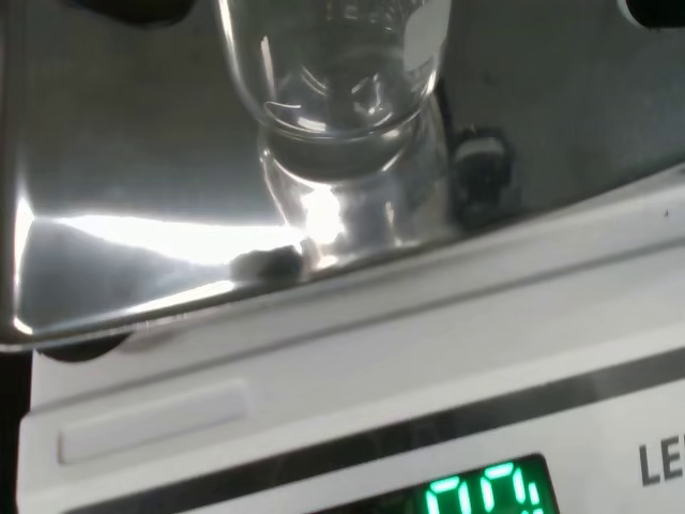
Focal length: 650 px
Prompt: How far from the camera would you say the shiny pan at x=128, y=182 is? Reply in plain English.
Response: Roughly 160 millimetres.

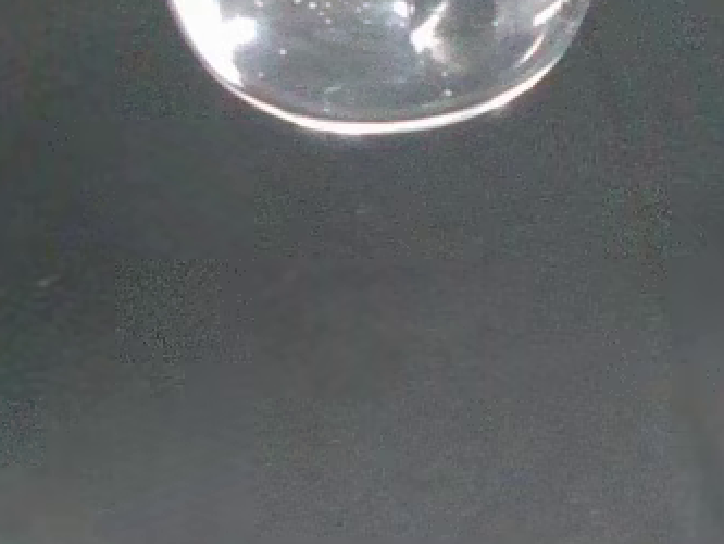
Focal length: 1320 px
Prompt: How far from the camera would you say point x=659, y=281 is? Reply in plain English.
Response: Roughly 402 millimetres.

